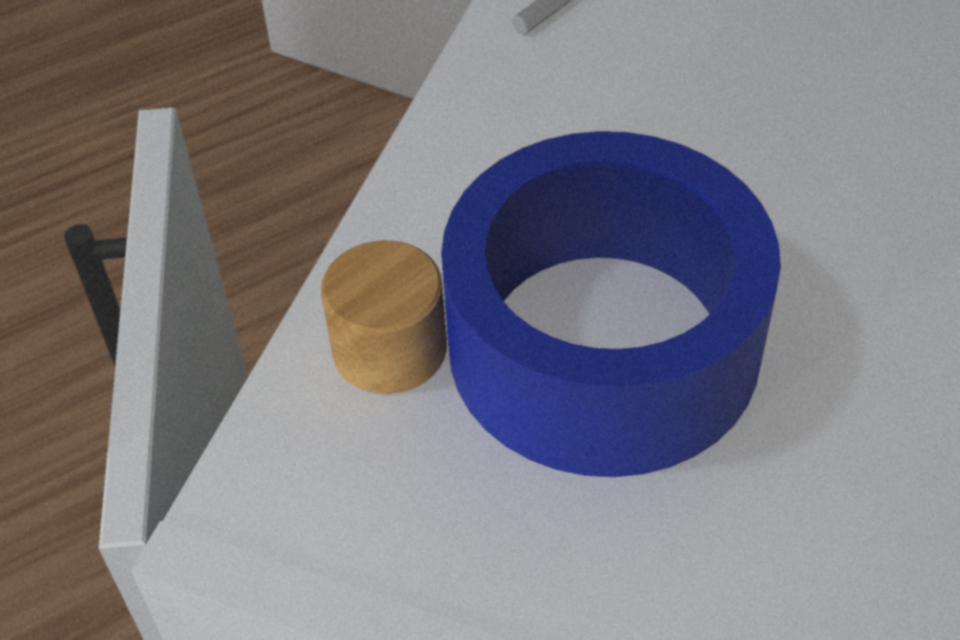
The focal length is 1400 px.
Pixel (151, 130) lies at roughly 0.533 m from the camera.
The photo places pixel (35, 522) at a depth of 0.657 m.
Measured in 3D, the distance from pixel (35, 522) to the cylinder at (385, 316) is 0.306 m.
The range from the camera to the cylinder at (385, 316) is 0.430 m.
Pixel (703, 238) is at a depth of 0.452 m.
